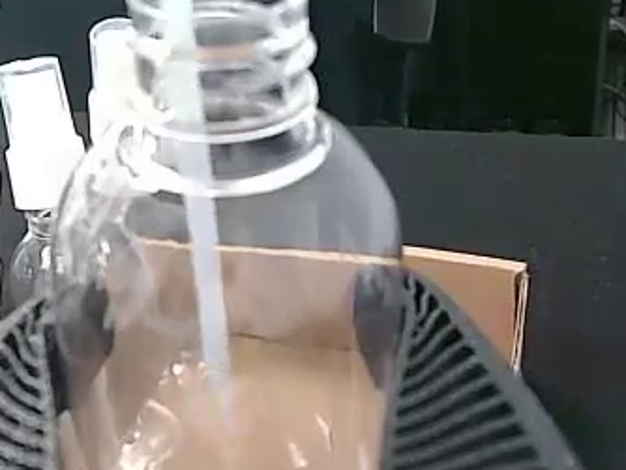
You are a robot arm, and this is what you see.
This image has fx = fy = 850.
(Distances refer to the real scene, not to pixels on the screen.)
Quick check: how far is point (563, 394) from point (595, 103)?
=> 149.8 cm
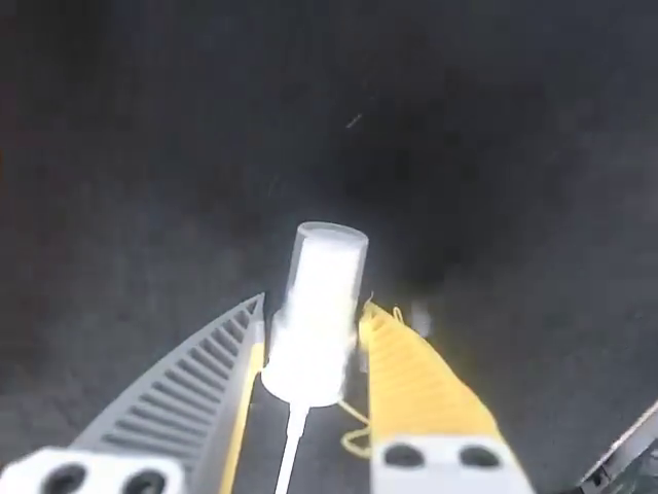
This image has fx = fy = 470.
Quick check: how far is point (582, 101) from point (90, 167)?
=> 13.3 cm
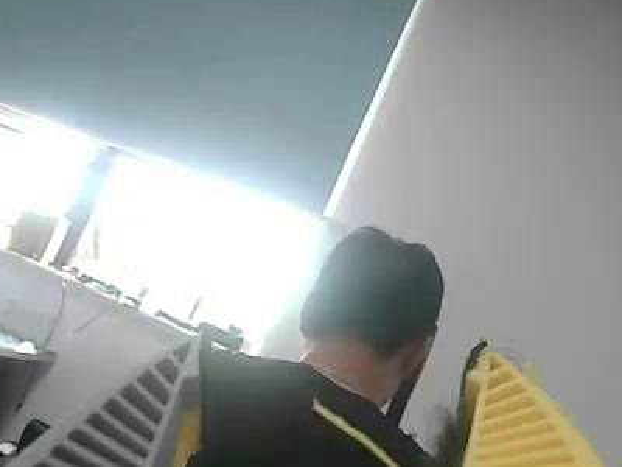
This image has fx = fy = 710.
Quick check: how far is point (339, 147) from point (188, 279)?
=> 56.4 cm
